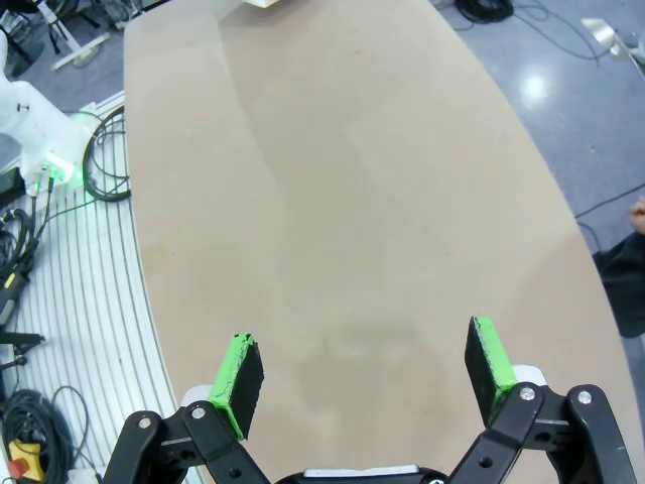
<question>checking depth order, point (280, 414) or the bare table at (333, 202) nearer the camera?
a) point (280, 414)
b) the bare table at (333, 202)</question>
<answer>a)</answer>
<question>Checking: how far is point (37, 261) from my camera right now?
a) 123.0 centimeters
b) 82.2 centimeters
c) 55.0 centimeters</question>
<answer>c)</answer>
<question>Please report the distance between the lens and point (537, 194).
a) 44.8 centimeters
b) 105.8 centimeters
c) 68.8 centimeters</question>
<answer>a)</answer>
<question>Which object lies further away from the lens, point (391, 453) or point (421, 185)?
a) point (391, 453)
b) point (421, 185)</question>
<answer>b)</answer>
